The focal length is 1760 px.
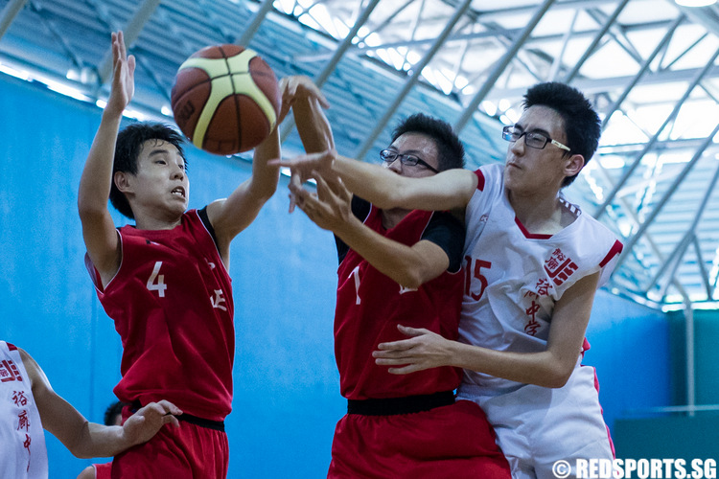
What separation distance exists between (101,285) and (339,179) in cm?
166

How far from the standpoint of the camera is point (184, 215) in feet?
22.9

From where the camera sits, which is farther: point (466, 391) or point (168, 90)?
point (168, 90)

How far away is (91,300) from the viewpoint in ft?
38.9

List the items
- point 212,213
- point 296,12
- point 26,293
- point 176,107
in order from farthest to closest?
point 296,12
point 26,293
point 212,213
point 176,107

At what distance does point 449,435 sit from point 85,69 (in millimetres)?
7088

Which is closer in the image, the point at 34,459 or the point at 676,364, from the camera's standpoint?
the point at 34,459

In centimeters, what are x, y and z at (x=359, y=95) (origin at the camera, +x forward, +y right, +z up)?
(1773, 0, 145)

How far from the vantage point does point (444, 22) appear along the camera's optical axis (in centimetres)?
2541

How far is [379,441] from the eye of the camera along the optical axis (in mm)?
6043

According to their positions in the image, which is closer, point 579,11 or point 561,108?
point 561,108

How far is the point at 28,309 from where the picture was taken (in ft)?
36.1

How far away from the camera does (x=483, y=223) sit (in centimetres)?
622

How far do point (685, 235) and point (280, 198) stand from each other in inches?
559

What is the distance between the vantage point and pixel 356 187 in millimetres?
5375

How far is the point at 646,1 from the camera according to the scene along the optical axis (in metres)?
24.9

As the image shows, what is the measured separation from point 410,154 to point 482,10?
1896 cm

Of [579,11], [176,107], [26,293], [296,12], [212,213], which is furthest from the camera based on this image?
[579,11]

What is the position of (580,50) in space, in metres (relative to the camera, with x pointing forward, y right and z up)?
(28.83, 3.62, 3.10)

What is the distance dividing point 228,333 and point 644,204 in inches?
940

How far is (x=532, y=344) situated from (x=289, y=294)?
9.62 meters

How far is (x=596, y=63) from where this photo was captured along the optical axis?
29828 mm

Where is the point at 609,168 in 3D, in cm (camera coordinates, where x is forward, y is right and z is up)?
(3025, 429, 123)
